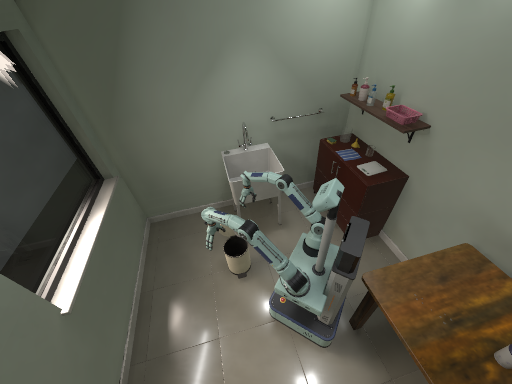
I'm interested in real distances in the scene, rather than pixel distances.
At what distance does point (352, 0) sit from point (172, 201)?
275.7cm

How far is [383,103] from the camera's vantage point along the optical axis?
75.13 inches

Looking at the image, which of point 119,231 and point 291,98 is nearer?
point 119,231

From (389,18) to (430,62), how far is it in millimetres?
582

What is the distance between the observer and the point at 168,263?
243.1cm

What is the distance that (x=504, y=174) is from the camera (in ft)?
4.251

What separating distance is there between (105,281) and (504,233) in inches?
110.22

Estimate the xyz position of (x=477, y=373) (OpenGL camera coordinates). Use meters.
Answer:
(1.046, -0.857, -1.025)

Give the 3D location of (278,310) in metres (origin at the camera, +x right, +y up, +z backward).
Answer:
(0.182, -0.956, -1.751)

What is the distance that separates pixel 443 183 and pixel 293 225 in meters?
1.506

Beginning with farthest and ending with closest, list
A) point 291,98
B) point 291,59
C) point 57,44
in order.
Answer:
point 291,98, point 291,59, point 57,44

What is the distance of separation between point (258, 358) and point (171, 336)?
0.777 meters

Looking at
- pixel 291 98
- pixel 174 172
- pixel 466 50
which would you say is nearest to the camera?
pixel 466 50

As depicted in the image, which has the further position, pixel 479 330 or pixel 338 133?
pixel 338 133

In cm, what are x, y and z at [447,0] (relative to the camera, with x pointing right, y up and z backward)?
(122.2, 122.2, -138.5)

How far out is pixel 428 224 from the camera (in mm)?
1869

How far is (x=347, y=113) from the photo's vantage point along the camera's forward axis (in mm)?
2592

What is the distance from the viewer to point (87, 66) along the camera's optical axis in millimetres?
1719

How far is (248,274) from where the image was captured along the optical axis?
2.271m

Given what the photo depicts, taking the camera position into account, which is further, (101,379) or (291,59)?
(291,59)

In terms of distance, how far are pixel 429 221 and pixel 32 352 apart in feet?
8.957

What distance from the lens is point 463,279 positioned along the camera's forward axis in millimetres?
1348

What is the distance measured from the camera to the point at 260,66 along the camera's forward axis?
2.030m
